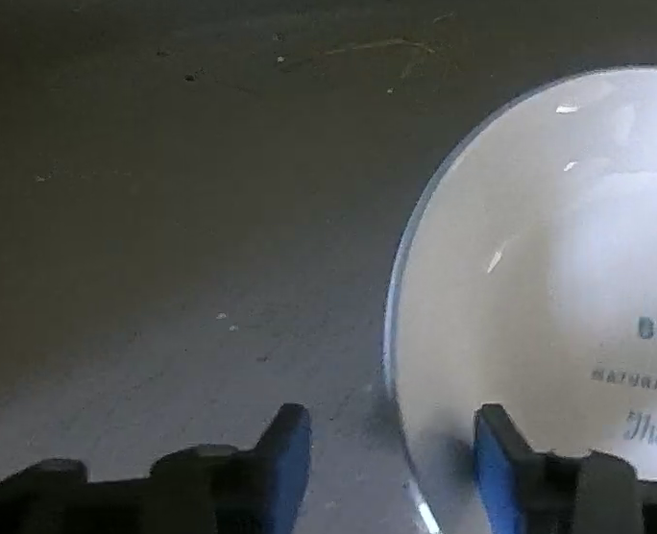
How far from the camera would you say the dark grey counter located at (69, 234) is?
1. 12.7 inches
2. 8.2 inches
2.
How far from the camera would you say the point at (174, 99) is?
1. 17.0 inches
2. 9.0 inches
2.
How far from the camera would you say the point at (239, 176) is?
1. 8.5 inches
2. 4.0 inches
1.
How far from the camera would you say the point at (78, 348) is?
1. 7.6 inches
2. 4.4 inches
1.
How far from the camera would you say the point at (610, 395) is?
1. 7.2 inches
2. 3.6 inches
1.
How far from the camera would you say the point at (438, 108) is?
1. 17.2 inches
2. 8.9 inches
2.
